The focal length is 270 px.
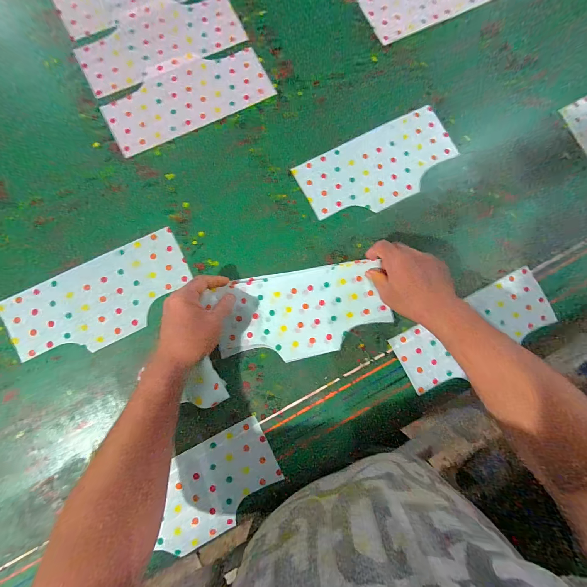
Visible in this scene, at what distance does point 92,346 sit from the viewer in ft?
1.39

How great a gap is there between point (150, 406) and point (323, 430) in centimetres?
26.1

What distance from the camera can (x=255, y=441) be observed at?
1.389ft

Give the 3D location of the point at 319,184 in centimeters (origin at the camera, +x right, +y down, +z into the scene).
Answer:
(4.7, -19.3, 47.6)

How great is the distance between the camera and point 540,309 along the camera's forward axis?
479 millimetres

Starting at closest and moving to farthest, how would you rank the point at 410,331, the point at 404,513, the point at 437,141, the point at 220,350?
the point at 404,513
the point at 220,350
the point at 410,331
the point at 437,141

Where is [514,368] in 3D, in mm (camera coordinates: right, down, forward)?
(249, 85, 304)

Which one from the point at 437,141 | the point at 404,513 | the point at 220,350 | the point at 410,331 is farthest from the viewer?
the point at 437,141

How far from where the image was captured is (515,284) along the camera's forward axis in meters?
0.48

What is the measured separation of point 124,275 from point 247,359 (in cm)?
24.6

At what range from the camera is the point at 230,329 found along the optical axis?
0.42 metres

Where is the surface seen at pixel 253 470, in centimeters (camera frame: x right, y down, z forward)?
(-6.3, 27.7, 42.1)

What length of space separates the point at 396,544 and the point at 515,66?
2.753ft

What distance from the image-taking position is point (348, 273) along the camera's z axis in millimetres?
452

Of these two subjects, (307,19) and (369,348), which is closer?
(369,348)

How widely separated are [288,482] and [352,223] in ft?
1.42

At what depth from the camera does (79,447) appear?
1.357ft

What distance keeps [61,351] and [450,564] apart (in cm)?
54.8

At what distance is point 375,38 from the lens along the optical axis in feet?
1.72

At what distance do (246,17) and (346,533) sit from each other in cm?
80.0

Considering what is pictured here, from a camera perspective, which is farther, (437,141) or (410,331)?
(437,141)

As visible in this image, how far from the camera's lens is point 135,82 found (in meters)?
0.49
